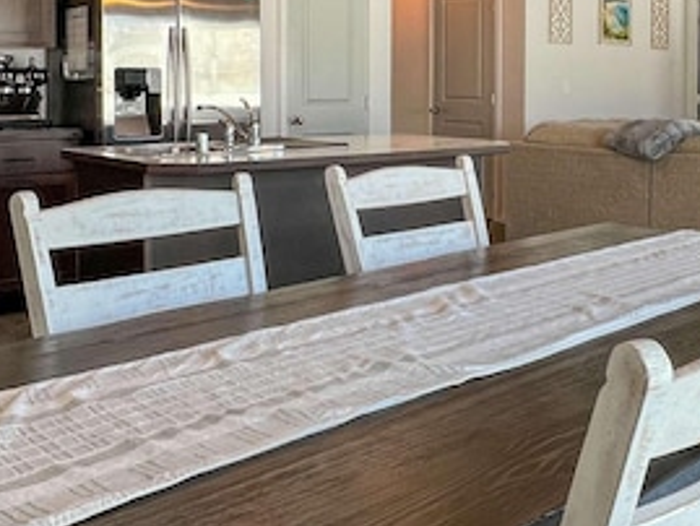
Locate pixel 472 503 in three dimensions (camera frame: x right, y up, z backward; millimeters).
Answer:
(129, -245, -965)

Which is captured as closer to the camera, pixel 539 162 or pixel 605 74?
pixel 539 162

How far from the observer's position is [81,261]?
3.59m

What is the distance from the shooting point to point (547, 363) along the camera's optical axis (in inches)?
54.4

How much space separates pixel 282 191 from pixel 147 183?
1.80 ft

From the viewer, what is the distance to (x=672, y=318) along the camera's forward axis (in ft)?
5.23

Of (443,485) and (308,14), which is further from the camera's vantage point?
(308,14)

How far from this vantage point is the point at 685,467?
1.06 meters

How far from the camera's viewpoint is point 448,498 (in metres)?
0.98

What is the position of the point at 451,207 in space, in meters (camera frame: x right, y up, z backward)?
(0.49, 0.27, -4.30)

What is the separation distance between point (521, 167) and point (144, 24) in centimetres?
227

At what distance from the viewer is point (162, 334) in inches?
60.4

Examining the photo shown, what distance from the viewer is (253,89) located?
18.4ft

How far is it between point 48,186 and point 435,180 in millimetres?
3439

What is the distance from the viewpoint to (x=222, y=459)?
106 centimetres

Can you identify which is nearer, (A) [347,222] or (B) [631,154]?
(A) [347,222]

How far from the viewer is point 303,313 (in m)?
1.64

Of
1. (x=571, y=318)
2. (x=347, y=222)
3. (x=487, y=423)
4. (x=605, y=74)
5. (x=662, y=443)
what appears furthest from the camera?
(x=605, y=74)

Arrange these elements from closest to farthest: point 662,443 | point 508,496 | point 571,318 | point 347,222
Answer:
point 662,443, point 508,496, point 571,318, point 347,222

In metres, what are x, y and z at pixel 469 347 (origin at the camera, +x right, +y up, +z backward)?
(0.19, -0.13, -1.44)

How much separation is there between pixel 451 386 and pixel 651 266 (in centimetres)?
87

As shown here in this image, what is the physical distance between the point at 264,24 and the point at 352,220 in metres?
4.00

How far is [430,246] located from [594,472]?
1.54 metres
